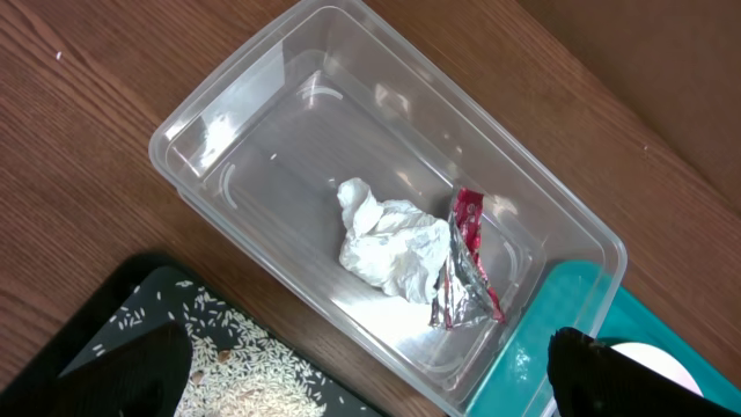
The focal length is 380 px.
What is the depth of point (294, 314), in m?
0.324
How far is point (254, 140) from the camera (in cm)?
33.5
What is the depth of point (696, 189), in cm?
46.3
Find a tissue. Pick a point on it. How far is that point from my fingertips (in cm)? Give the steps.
Where the fingertips would meet: pixel (367, 342), depth ≈ 9.5 cm
Tissue: pixel (397, 238), depth ≈ 31.6 cm
Ahead = object depth - fingertip depth = 31.6 - 9.5 = 22.1 cm
Right of the fingertips ≈ 2.3 cm
Down from the fingertips ≈ -1.0 cm
Distance = √(ahead² + right² + down²) = √(22.1² + 2.3² + (-1.0)²) = 22.2 cm
